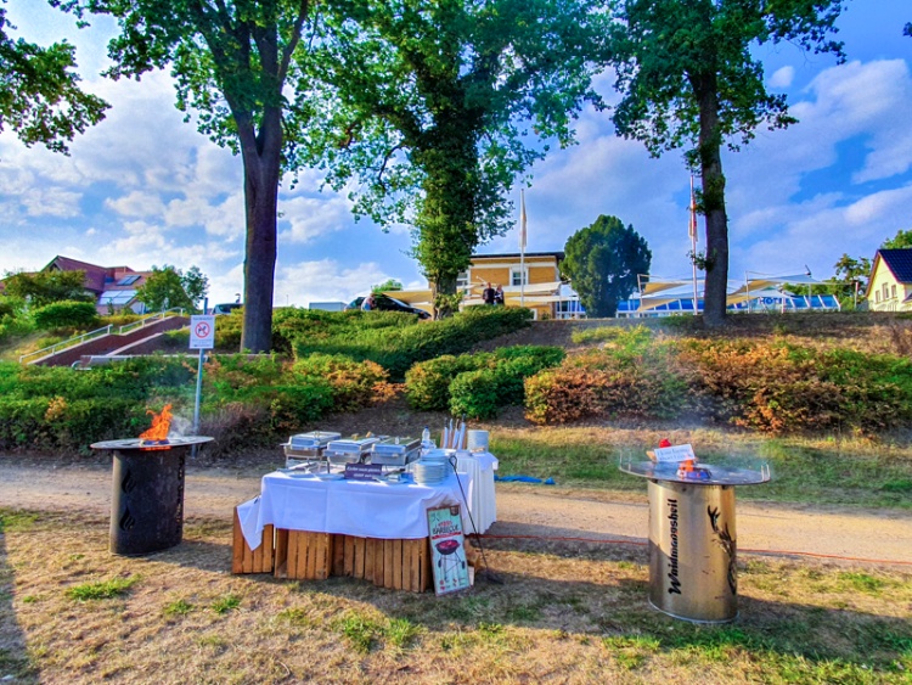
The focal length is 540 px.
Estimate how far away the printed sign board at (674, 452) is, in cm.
411.7
